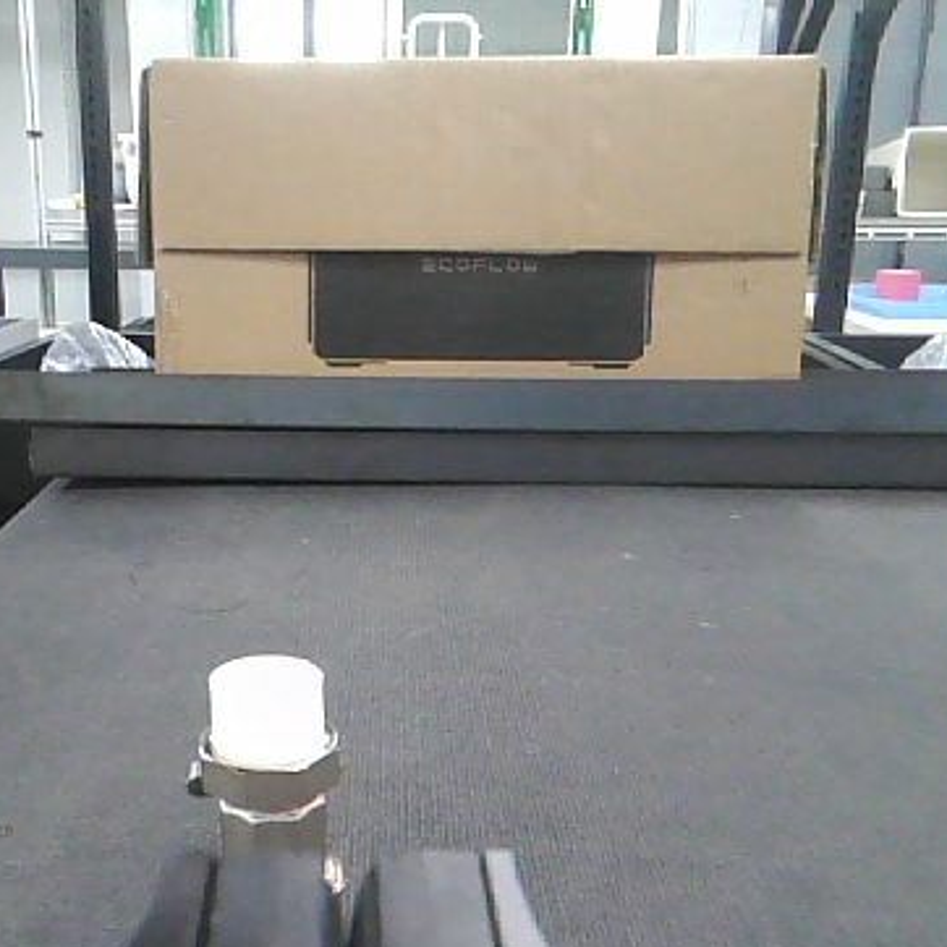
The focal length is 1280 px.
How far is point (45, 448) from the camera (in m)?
0.97
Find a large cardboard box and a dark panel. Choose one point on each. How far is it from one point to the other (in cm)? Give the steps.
Large cardboard box: at (485, 158), depth: about 85.3 cm
Dark panel: at (480, 307), depth: about 87.7 cm
Gap across the image: about 9.3 cm
Depth gap = 87.7 - 85.3 = 2.4 cm
Total distance = sqrt(gap across the image^2 + depth gap^2) = sqrt(9.3^2 + 2.4^2) = 9.6 cm
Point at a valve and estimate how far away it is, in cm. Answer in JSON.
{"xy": [275, 749], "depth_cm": 35.6}
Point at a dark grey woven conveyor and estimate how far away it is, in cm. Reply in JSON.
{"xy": [773, 733], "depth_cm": 55.0}
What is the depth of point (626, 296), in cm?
87.3
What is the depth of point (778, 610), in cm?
69.3
